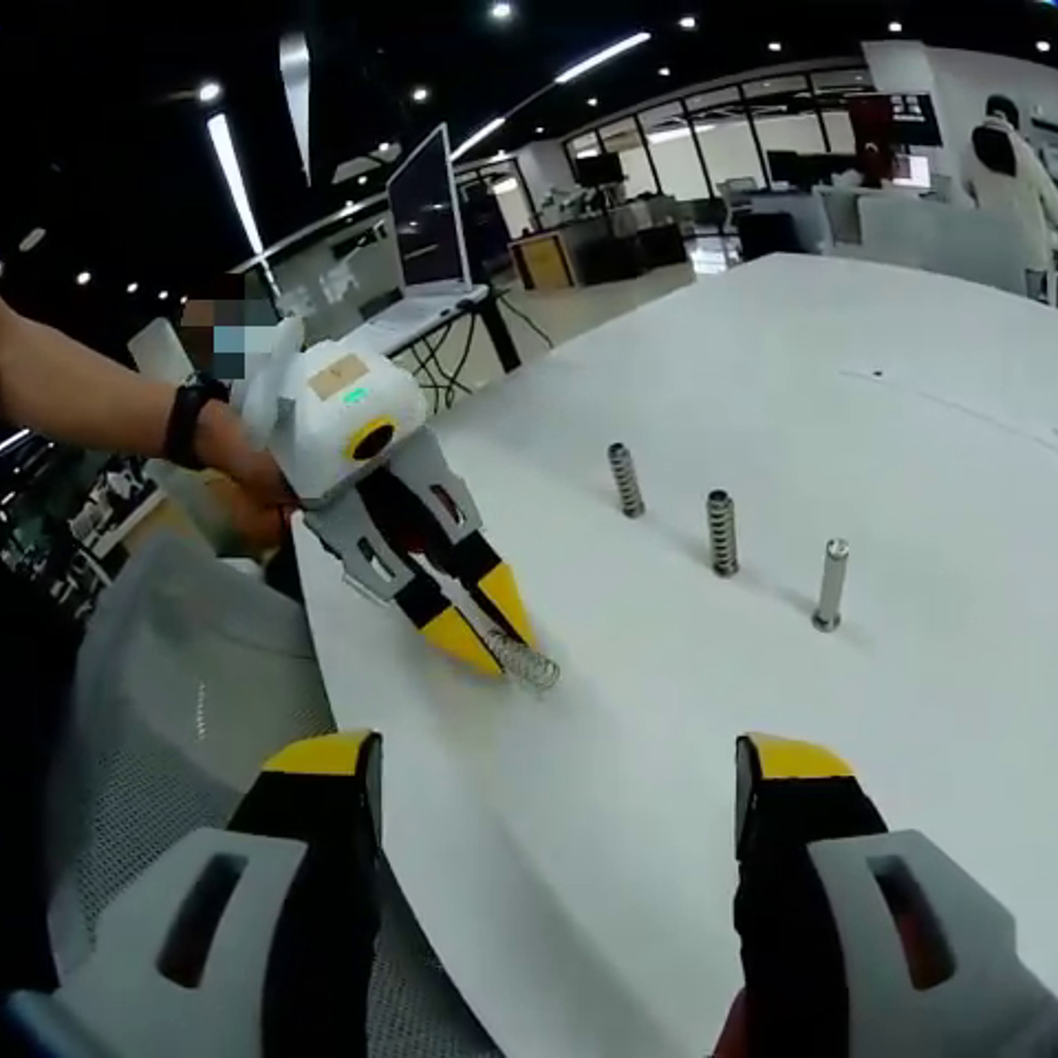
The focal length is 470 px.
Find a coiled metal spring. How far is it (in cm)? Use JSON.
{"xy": [514, 655], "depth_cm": 23.5}
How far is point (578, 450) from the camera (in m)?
0.446
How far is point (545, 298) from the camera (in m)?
4.708
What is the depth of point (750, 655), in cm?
22.9
